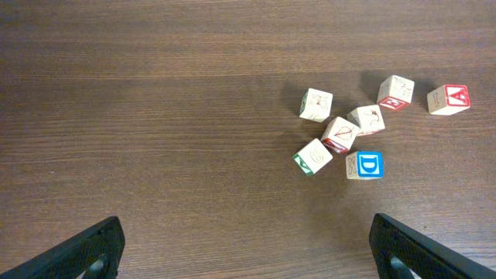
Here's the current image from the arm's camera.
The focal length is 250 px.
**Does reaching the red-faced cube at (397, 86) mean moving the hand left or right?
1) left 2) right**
2

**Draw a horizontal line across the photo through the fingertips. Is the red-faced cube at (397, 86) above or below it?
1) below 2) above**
2

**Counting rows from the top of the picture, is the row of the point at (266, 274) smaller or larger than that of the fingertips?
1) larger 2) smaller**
1

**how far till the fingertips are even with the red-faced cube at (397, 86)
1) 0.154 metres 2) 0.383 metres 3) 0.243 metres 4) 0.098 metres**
3

